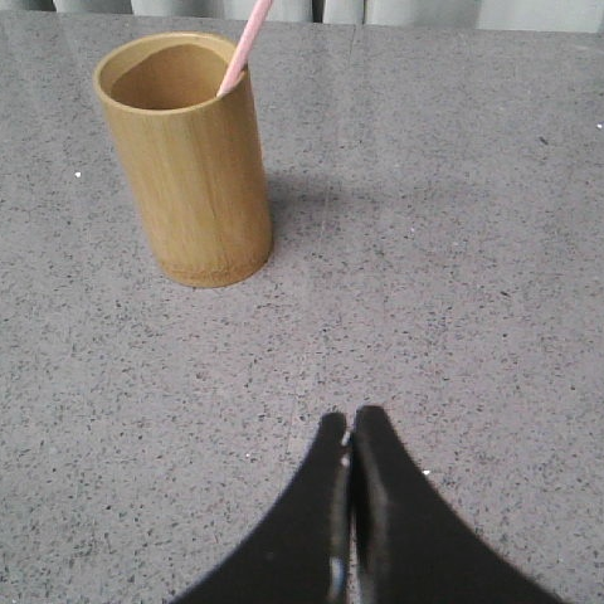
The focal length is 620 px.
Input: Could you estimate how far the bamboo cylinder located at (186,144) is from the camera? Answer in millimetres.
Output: ~306 millimetres
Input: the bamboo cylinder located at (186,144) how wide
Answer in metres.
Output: ~0.073 metres
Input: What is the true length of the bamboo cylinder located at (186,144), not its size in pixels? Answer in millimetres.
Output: ~146 millimetres
